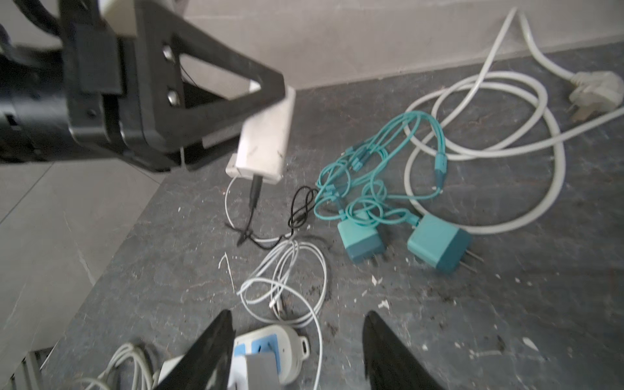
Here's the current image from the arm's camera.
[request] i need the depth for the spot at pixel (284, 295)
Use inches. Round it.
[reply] 11 inches or so.
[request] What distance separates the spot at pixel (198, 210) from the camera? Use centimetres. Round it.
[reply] Somewhere near 46 centimetres.
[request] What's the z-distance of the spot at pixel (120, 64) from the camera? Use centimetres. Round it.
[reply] Somewhere near 10 centimetres.
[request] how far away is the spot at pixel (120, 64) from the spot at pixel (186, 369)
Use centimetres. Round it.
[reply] My estimate is 12 centimetres.
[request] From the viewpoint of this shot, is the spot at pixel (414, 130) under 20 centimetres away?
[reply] No
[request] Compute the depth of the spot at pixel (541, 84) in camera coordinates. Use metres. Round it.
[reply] Maybe 0.26 metres.
